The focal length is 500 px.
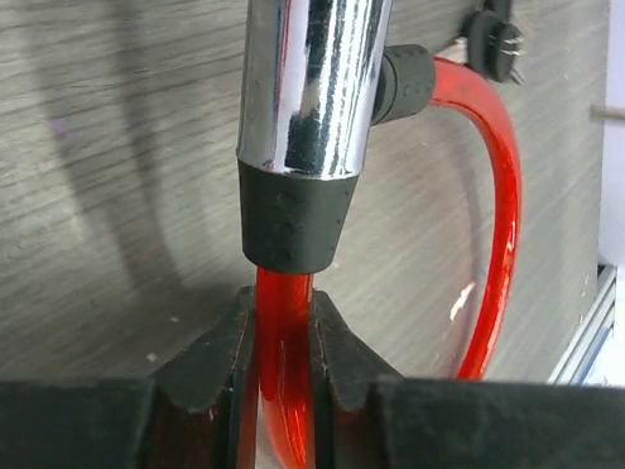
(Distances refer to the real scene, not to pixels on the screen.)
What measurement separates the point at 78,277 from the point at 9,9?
58 millimetres

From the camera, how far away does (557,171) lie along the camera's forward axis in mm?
367

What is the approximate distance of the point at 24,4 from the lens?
97mm

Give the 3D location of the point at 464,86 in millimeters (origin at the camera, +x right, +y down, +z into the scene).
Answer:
(46, -45, 152)

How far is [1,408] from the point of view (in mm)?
32

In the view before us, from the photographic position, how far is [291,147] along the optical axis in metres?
0.087

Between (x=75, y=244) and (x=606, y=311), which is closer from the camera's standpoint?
(x=75, y=244)

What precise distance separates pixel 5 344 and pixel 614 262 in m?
0.607

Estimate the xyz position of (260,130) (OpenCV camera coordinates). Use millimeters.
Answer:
(-9, -18, 87)

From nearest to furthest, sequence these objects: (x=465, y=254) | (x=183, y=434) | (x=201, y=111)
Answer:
(x=183, y=434) < (x=201, y=111) < (x=465, y=254)

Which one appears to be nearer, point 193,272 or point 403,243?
point 193,272

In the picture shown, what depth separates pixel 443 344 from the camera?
261 mm

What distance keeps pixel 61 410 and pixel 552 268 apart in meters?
0.408

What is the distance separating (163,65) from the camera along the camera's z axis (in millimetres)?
123

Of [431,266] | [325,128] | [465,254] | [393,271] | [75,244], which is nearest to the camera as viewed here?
[325,128]

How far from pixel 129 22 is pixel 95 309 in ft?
0.225

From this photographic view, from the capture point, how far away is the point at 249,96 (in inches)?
3.42

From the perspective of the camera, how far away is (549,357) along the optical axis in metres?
0.416

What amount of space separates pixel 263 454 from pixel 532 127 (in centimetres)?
25.8

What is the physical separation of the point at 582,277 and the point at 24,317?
1.547 ft

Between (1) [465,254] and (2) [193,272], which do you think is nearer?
(2) [193,272]

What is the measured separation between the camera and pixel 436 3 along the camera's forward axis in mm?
214

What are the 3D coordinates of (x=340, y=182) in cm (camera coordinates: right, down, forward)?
(0.5, -1.0, 9.2)
